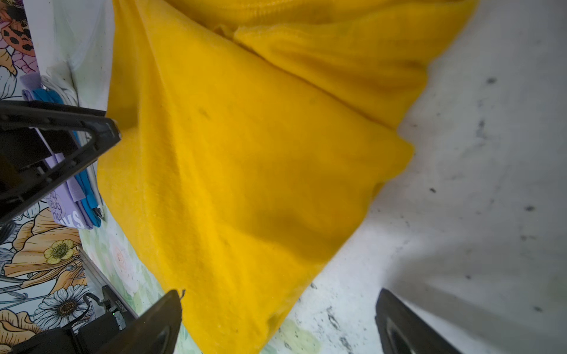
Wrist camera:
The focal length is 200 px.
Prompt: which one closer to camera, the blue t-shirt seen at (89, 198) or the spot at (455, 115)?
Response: The nearer one is the spot at (455, 115).

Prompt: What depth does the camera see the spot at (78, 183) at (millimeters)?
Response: It's roughly 324 millimeters from the lens.

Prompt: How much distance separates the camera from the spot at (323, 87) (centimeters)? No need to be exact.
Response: The camera is 8 centimeters from the spot at (323, 87).

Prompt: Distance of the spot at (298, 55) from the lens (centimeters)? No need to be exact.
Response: Looks like 8 centimeters.

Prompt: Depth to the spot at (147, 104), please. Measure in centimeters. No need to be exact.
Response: That's 15 centimeters.

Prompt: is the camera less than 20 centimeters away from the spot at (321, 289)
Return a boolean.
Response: true

